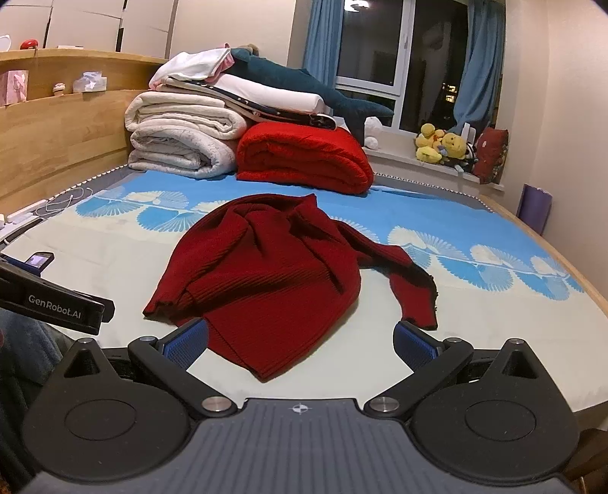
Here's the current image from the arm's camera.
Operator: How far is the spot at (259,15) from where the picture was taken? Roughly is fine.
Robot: 110 cm
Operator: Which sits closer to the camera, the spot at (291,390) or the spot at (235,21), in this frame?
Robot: the spot at (291,390)
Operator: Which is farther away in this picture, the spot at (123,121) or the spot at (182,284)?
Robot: the spot at (123,121)
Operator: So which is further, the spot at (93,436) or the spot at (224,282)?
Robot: the spot at (224,282)
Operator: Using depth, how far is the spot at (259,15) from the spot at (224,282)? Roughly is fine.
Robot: 150 cm
